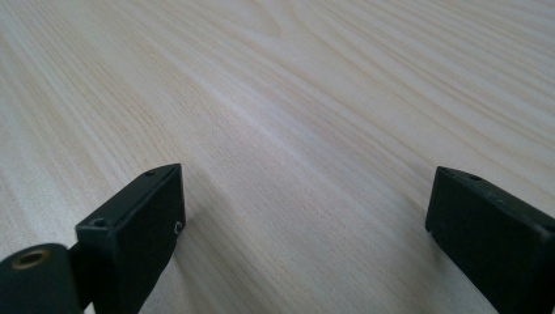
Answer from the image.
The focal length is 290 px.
Out of the surface at (405, 195) and the surface at (151, 93), closest to the camera is the surface at (405, 195).
From the lens, the surface at (470, 115) is about 12.2 centimetres away.
The segment joining the surface at (462, 37) and the surface at (340, 144) has a length of 9.5 centimetres.
As the crow flies, the surface at (151, 93) to the surface at (405, 195) is 11.4 centimetres.
